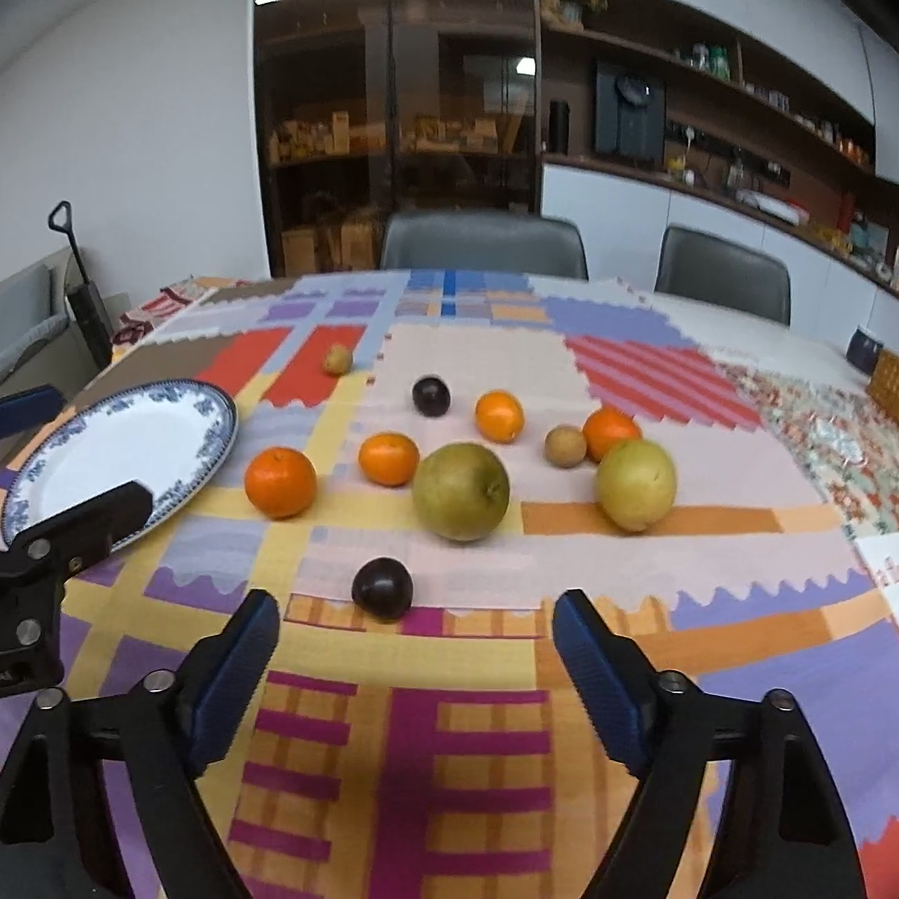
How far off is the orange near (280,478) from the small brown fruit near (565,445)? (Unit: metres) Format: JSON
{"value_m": 0.167}

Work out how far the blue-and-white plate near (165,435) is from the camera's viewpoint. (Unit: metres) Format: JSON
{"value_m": 0.294}

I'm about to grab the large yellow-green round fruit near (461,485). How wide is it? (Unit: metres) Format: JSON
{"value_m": 0.047}

